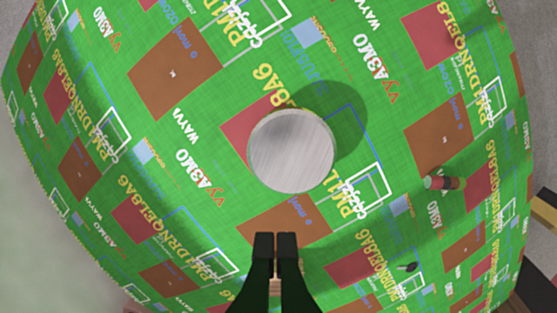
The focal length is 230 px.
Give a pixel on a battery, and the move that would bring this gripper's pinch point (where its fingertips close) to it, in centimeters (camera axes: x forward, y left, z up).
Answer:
(444, 183), offset (12.9, -20.7, 0.8)

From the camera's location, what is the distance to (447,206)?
0.264 m

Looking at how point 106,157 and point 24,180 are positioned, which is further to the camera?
point 24,180

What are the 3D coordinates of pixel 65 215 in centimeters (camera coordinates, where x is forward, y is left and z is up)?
(29.4, 40.1, -11.1)

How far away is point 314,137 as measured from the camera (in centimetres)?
20.5

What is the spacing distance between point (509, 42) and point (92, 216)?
0.709 m

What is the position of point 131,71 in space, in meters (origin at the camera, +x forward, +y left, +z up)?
(0.221, 0.172, 0.100)

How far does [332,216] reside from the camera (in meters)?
0.270

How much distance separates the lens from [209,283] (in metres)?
0.314

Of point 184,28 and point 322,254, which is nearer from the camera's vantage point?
point 184,28

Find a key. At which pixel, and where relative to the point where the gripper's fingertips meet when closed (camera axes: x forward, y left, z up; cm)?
(409,267), offset (18.9, -20.8, -13.3)

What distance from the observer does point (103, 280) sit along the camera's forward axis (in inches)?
14.16

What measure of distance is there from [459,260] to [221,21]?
1.692ft

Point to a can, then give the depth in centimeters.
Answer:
[291, 150], 20.9 centimeters

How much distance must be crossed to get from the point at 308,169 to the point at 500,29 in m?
0.348

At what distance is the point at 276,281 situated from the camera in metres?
0.269

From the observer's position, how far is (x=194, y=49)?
0.215 m

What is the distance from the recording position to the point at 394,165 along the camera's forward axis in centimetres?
24.8

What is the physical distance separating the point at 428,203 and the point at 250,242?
0.245 m
